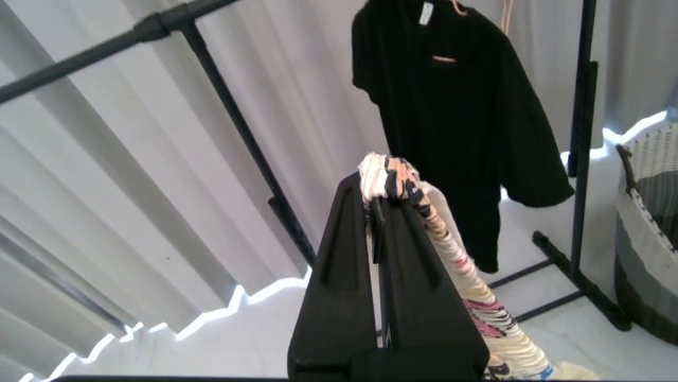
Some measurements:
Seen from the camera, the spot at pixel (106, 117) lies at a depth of 99 centimeters.
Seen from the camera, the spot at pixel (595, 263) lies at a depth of 116 centimeters.
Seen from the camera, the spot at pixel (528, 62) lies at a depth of 119 centimeters.
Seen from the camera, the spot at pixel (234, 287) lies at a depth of 146 centimeters.
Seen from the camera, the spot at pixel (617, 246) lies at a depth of 97 centimeters.
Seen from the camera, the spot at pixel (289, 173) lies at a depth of 124 centimeters.
